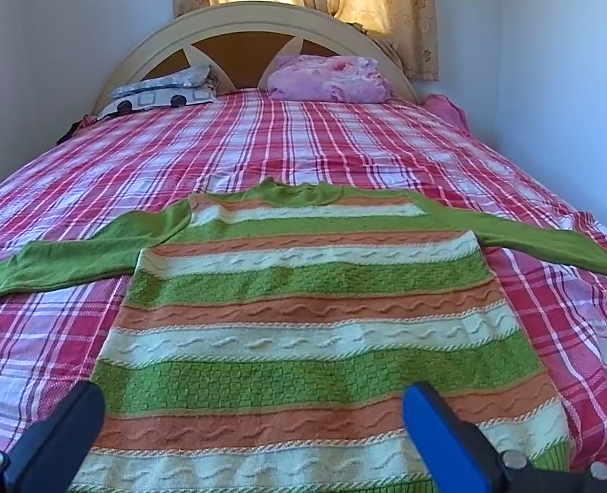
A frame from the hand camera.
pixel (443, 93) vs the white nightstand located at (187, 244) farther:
Not in view
